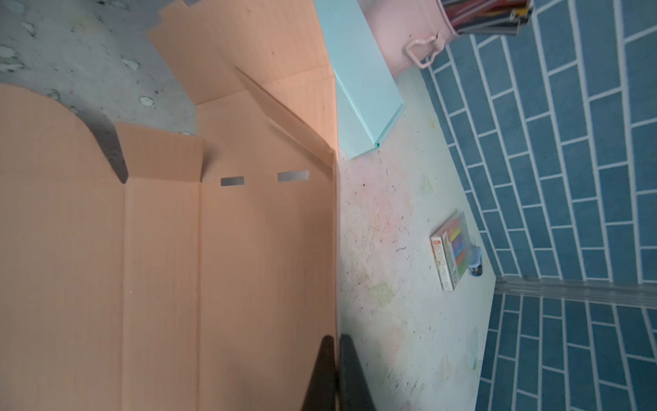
Camera distance of point (369, 90)? Use centimetres. Leave out the unit.
Answer: 26.7
Camera distance of the orange cardboard located at (160, 266)? Use centimetres. Leave out the unit.
Answer: 13.6
Camera distance of point (151, 201)? Use centimetres. Leave out the unit.
Answer: 13.6
Camera distance of point (500, 49)? Use centimetres. Leave out the unit.
Answer: 41.7
Camera distance of point (164, 170)? Use centimetres. Leave out the unit.
Answer: 13.7
